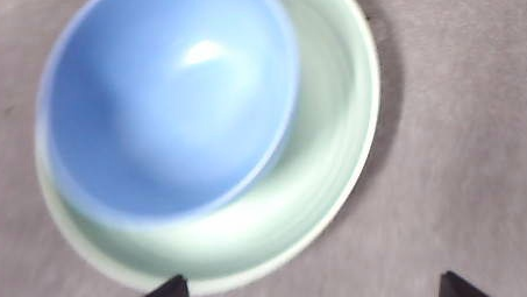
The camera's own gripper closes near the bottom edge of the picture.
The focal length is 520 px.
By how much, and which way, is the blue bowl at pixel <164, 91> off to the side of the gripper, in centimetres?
9.2 cm to the left.
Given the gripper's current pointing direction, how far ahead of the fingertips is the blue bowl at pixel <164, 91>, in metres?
0.216 m.
